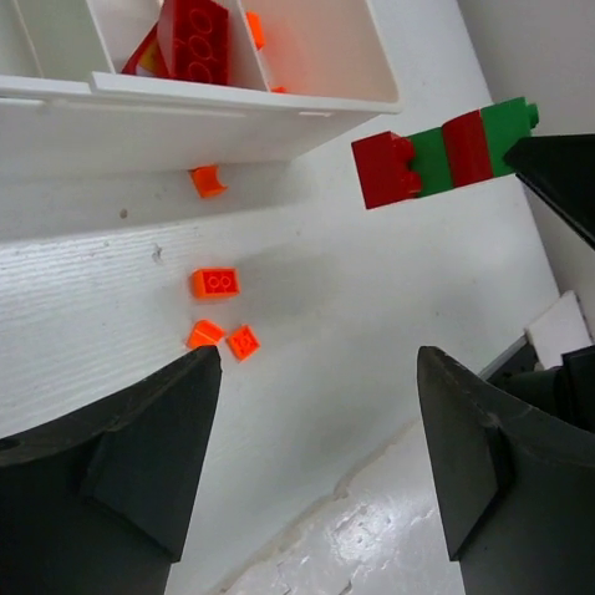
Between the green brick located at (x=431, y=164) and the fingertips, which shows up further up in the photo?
The green brick located at (x=431, y=164).
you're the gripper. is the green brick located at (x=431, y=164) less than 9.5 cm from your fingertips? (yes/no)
No.
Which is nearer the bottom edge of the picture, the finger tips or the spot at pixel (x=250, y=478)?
The spot at pixel (x=250, y=478).
